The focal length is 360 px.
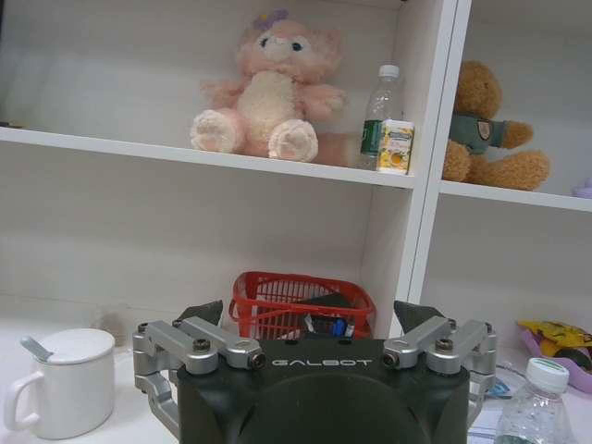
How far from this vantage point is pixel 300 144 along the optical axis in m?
0.526

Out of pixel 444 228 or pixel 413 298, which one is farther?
pixel 444 228

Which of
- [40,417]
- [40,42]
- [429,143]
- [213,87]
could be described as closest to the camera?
[40,417]

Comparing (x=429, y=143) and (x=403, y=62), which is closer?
(x=429, y=143)

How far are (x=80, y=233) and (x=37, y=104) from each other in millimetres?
272

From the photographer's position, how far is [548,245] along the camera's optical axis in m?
0.784

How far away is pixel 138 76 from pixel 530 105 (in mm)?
803

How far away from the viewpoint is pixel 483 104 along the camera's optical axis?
63.7cm

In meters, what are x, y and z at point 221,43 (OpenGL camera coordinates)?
(-0.138, 0.359, -0.713)

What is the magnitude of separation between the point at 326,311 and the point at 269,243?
227 millimetres

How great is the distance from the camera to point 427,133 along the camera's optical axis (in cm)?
51.4

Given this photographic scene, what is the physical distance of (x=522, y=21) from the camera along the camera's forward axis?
2.250ft

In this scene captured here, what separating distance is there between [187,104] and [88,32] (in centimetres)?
23.4

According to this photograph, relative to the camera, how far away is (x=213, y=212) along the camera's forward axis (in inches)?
29.98

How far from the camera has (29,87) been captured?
28.36 inches

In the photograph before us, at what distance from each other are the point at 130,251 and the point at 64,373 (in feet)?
1.297

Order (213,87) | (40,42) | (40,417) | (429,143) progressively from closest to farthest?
(40,417), (429,143), (213,87), (40,42)

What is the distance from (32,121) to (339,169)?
644 mm

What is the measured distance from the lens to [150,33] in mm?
708

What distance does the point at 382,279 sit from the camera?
622 millimetres

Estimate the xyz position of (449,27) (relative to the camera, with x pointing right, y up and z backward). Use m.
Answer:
(0.217, 0.272, -0.494)

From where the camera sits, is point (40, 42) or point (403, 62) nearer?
point (403, 62)

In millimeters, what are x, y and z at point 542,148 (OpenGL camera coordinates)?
(530, 160, -757)
